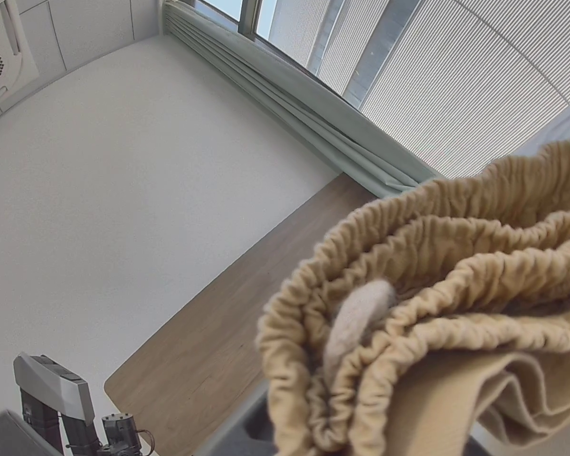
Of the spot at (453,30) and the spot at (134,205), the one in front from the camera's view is the spot at (453,30).
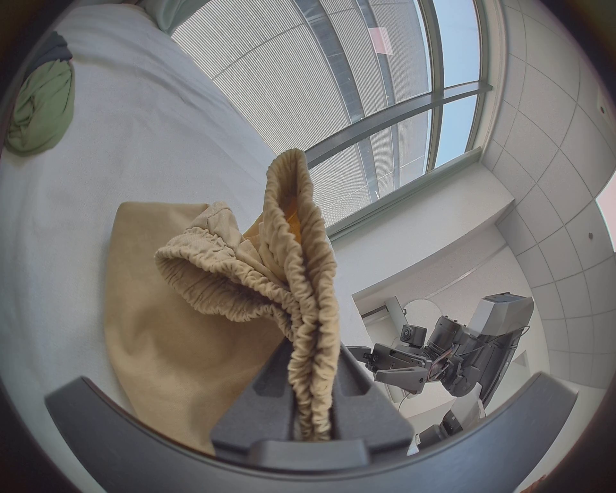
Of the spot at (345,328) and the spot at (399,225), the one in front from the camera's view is the spot at (345,328).
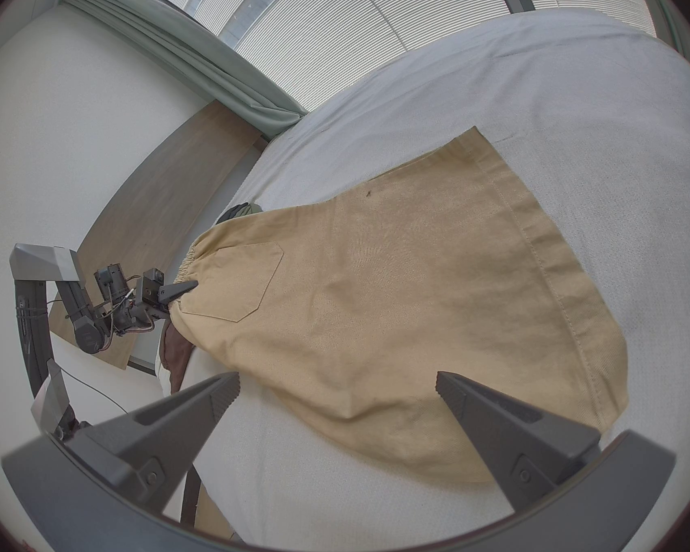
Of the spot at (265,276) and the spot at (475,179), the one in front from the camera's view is the spot at (475,179).
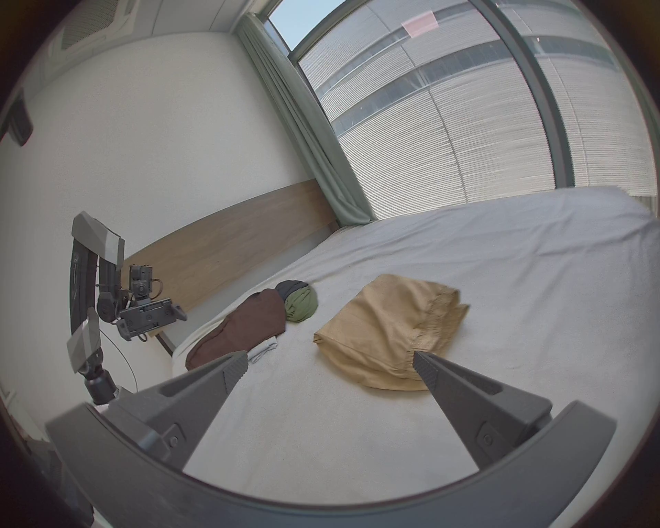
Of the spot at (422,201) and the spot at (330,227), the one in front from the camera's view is the spot at (422,201).
